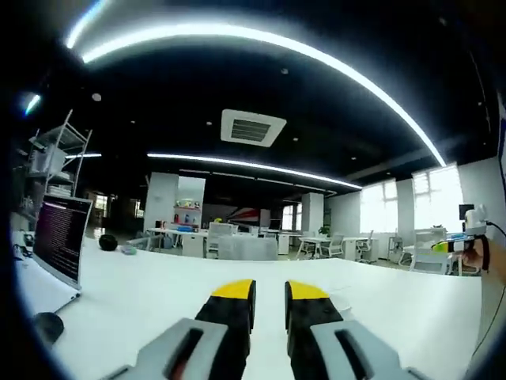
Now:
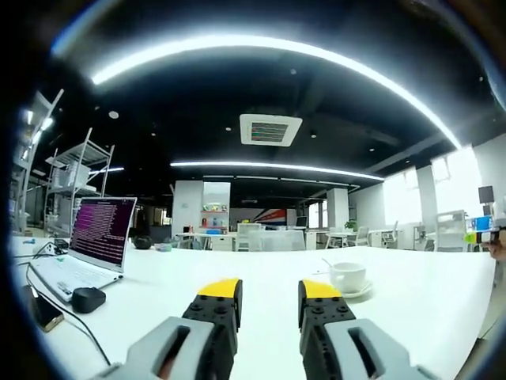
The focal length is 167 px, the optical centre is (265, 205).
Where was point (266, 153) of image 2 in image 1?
[245, 151]
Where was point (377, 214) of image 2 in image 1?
[352, 222]
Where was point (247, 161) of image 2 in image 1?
[225, 158]
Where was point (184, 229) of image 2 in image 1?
[156, 224]
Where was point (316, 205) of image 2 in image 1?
[291, 207]
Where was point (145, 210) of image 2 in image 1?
[120, 199]
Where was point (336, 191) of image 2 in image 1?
[312, 196]
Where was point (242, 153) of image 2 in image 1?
[220, 149]
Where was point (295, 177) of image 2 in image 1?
[272, 178]
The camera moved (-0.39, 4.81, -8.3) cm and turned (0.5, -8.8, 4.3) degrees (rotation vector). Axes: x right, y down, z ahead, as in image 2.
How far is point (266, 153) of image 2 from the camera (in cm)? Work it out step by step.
Match in image 1: (245, 151)
Lens distortion: small
Without the rotation = (245, 151) rotated by (-0.5, 8.8, -4.3) degrees = (267, 154)
Shift in x = 267 - 266 = 1 px, too small to triangulate
Depth by eye: about 363.3 cm
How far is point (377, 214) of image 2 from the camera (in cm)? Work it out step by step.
Match in image 1: (352, 222)
Lens distortion: too large to triangulate
Depth by eye: about 518.2 cm
